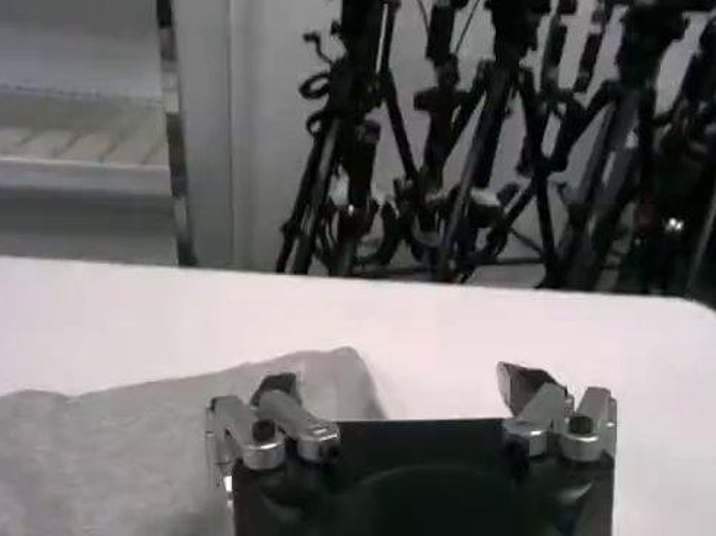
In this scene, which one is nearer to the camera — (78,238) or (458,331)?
(458,331)

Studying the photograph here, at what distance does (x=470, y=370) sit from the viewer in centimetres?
28.4

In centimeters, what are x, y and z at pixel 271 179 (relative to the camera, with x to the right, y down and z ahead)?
(-21.3, -22.1, 123.9)

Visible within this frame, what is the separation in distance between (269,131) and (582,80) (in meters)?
0.727

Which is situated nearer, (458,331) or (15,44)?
(458,331)

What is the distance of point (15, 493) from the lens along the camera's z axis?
0.197 m

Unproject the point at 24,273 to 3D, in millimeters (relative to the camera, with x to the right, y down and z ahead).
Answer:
(-219, 4, 333)

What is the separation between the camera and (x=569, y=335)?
32.4 centimetres

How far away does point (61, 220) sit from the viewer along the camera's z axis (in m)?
1.031

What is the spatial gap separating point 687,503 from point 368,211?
61.8 centimetres

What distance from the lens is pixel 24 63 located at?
0.950m

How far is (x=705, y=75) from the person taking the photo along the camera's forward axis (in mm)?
776

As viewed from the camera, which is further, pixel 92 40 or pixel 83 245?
pixel 83 245

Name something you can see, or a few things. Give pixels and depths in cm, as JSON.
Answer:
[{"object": "tripods", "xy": [534, 124], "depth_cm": 92.3}]

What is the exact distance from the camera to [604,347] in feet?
1.035

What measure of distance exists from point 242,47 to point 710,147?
1021 mm

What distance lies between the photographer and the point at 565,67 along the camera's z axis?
3.846 ft

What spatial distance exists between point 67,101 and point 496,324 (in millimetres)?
947
